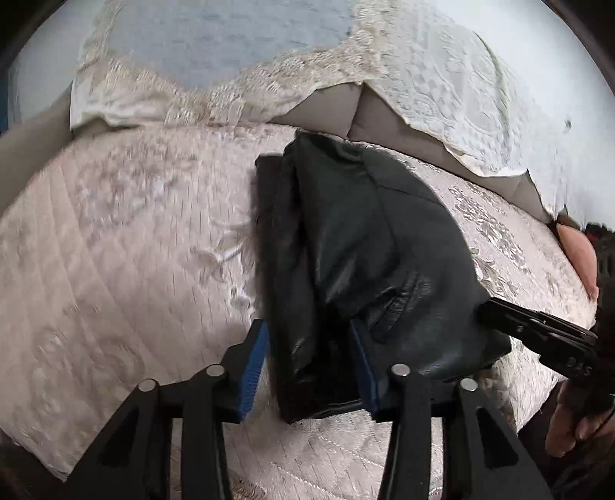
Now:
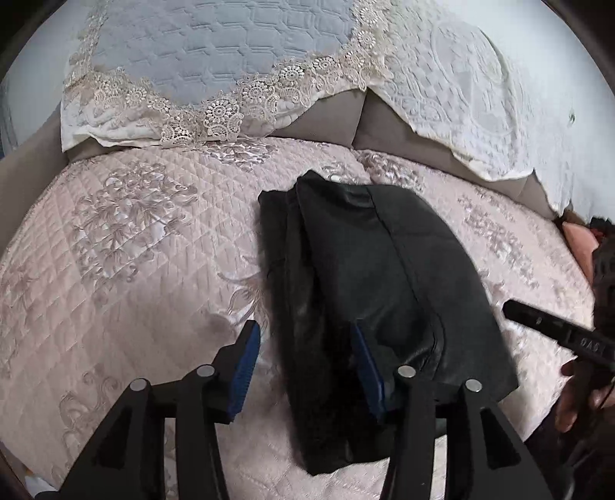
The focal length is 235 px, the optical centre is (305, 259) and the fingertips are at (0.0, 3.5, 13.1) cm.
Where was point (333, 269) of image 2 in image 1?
[320, 211]
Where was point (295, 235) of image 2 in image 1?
[285, 180]
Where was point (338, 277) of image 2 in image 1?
[324, 219]
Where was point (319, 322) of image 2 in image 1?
[300, 261]
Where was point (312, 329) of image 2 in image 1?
[294, 266]
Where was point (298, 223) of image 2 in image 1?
[290, 170]
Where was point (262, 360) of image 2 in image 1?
[244, 295]
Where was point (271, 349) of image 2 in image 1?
[255, 287]
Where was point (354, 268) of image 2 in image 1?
[340, 213]
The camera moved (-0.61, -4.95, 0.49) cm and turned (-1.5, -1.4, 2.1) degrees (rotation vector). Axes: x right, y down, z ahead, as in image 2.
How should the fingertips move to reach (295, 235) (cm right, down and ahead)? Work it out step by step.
Match in image 1: (285, 180)
Lens distortion: small
Corrected for the turn = (285, 180) rotated by (1.5, 1.4, -2.1) degrees = (288, 174)
Disparity in y = 174 − 235 = -61 px
Pixels from centre = 174 − 259 = -85 px
Depth = (focal length × move down − pixels from centre × move ahead) ÷ disparity = (235 × (-4.95) − (-85) × 0.49) ÷ (-61) = (-1163.25 − (-41.65)) ÷ (-61) = -1121.6 ÷ (-61) = 18.4 cm
Right of the camera = (x − centre x) × depth ÷ focal length = (295 − 305) × 18.4 ÷ 235 = -0.8 cm
Down from the camera = (y − centre y) × depth ÷ focal length = (235 − 259) × 18.4 ÷ 235 = -1.9 cm
From the fingertips = (right, down, depth) − fingertips = (-0.8, -1.9, 18.4) − (0.0, 3.5, 13.1) = (-0.8, -5.4, 5.3) cm
Between the fingers? no
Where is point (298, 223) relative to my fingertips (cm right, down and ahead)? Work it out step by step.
Match in image 1: (290, 170)
Lens distortion: small
Corrected for the turn = (290, 170) rotated by (1.5, 1.4, -2.1) degrees = (292, 164)
Disparity in y = 164 − 223 = -59 px
Pixels from centre = 164 − 259 = -95 px
Depth = (focal length × move down − pixels from centre × move ahead) ÷ disparity = (235 × (-4.95) − (-95) × 0.49) ÷ (-59) = (-1163.25 − (-46.55)) ÷ (-59) = -1116.7 ÷ (-59) = 18.9 cm
Right of the camera = (x − centre x) × depth ÷ focal length = (298 − 305) × 18.9 ÷ 235 = -0.6 cm
Down from the camera = (y − centre y) × depth ÷ focal length = (223 − 259) × 18.9 ÷ 235 = -2.9 cm
From the fingertips = (right, down, depth) − fingertips = (-0.6, -2.9, 18.9) − (0.0, 3.5, 13.1) = (-0.6, -6.4, 5.8) cm
Between the fingers? no
